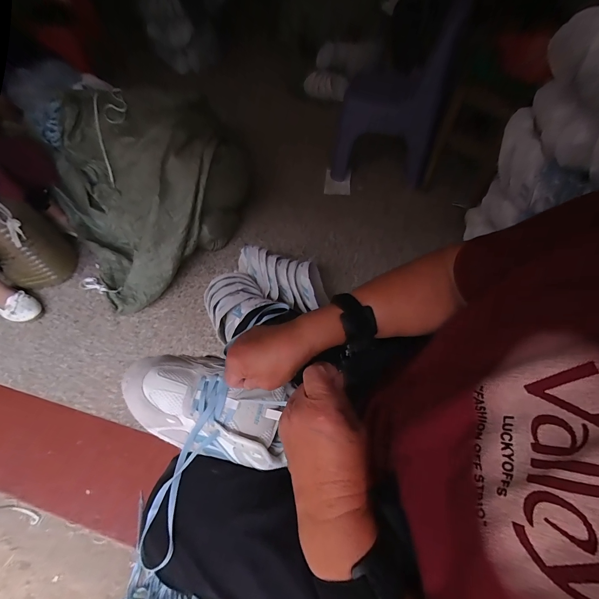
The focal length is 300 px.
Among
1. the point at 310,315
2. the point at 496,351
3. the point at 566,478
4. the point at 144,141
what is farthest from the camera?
the point at 144,141

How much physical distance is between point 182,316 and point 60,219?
632 millimetres

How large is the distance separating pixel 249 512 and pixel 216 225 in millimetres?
946

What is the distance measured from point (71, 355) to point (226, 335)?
514 mm

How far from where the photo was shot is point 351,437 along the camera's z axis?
24.2 centimetres

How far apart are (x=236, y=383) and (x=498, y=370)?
0.846 ft

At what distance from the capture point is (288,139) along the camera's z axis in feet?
5.112

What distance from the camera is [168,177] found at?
0.993 m

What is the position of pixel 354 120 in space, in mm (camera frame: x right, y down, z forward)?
(232, -749, 1267)

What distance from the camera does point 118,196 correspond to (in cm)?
101.8

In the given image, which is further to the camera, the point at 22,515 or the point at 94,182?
the point at 94,182

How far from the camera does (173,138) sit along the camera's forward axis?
3.382ft

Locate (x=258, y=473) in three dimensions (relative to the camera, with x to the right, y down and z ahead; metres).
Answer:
(-0.050, 0.212, 0.370)

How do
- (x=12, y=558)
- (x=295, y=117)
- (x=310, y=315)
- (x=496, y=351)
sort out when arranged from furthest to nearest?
(x=295, y=117) > (x=12, y=558) > (x=310, y=315) > (x=496, y=351)

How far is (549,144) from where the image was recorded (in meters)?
0.707

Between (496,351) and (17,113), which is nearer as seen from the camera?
(496,351)

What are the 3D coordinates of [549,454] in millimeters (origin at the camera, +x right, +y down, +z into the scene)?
(143, 88, 173)

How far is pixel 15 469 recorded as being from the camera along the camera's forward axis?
741 mm

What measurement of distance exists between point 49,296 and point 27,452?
519mm

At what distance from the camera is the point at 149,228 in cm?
97.4

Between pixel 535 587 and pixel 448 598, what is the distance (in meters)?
0.066

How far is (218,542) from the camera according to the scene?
0.315m
